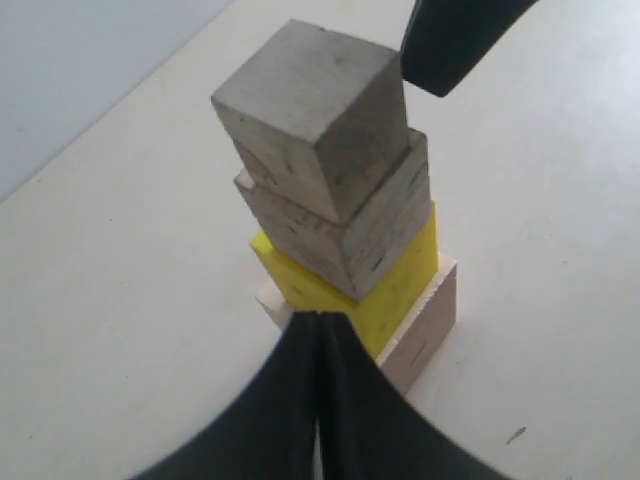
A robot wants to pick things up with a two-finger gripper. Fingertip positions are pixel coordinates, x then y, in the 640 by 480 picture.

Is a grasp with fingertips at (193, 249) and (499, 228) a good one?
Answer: No

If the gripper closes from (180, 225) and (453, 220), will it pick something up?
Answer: No

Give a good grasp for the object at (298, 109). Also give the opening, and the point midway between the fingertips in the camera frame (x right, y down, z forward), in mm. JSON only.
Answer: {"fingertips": [[219, 155], [437, 121]], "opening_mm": 73, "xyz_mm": [2, -26, 163]}

